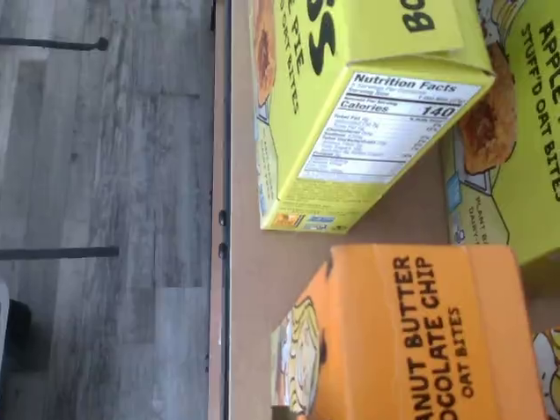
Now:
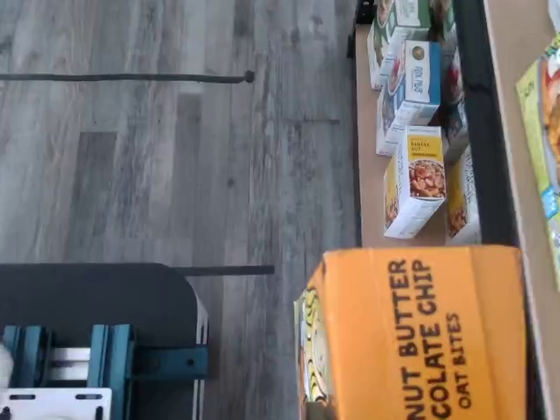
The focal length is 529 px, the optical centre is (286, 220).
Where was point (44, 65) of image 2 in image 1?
out of view
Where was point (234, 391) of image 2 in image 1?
[65, 383]
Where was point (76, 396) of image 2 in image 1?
out of view
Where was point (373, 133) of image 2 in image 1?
hidden
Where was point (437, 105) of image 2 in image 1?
hidden
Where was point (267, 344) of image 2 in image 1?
[105, 332]
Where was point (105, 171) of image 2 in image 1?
out of view
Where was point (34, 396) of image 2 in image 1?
out of view
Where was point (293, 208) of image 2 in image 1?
[144, 185]
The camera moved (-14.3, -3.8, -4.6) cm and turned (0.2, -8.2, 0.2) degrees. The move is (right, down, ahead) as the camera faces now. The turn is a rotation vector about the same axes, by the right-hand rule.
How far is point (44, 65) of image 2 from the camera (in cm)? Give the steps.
Match in image 1: out of view, so can't triangulate
Estimated depth ≈ 126.4 cm
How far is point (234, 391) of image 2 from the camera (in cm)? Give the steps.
Match in image 1: (65, 383)
Lens distortion: small
With the camera's turn undone = (65, 383) rotated by (-0.2, 8.2, -0.2) degrees = (150, 378)
Disparity in x = 150 - 234 = -84 px
Pixels from centre = 150 - 286 = -136 px
Depth = (focal length × move right - pixels from centre × move ahead) / disparity = (529 × (-14.3) - (-136) × (-4.6)) / (-84) = (-7564.7 - 625.6) / (-84) = -8190.3 / (-84) = 97.5 cm
